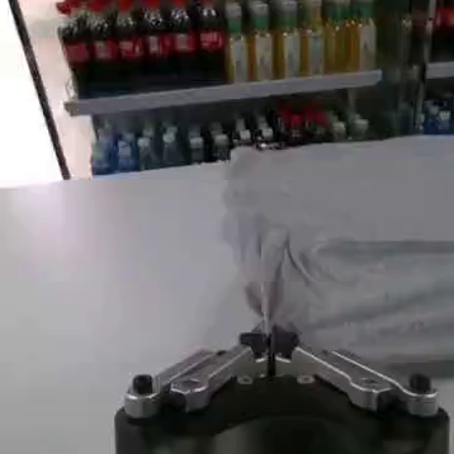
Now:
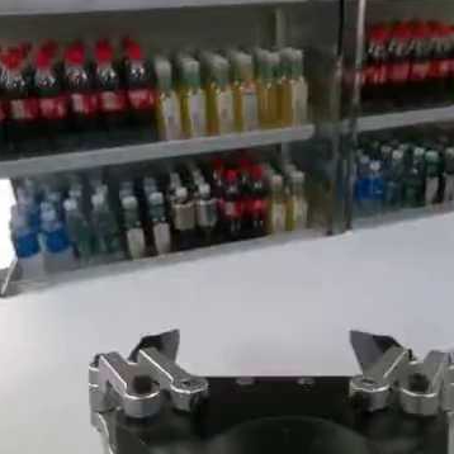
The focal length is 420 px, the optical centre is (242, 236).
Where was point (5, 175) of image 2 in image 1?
[88, 112]
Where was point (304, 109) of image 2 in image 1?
[373, 54]
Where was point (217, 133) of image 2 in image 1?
[283, 77]
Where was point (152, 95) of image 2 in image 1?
[222, 38]
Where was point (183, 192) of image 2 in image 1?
[247, 134]
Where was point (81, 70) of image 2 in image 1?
[158, 13]
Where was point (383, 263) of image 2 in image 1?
[419, 164]
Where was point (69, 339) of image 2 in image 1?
[136, 204]
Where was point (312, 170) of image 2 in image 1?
[376, 120]
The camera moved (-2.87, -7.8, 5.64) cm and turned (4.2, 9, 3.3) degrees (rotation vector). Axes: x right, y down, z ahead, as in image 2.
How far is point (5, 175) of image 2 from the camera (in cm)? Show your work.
Same point in image 1: (88, 112)
Lens distortion: small
Without the rotation = (88, 112) rotated by (-4.2, -9, -3.3) degrees = (5, 148)
Parallax in y = 148 - 175 = -27 px
Pixels from centre = 148 - 236 = -88 px
Depth = (focal length * move down - pixels from centre * move ahead) / parallax = (420 * (-7.8) - (-88) * 5.64) / (-27) = (-3276 - (-496.32)) / (-27) = -2779.68 / (-27) = 103.0 cm
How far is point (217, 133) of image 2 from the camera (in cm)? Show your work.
Same point in image 1: (283, 77)
Lens distortion: small
Without the rotation = (283, 77) rotated by (-4.2, -9, -3.3) degrees = (209, 111)
Parallax in y = 111 - 133 = -22 px
Pixels from centre = 111 - 236 = -125 px
Depth = (focal length * move down - pixels from centre * move ahead) / parallax = (420 * (-7.8) - (-125) * 5.64) / (-22) = (-3276 - (-705)) / (-22) = -2571 / (-22) = 116.9 cm
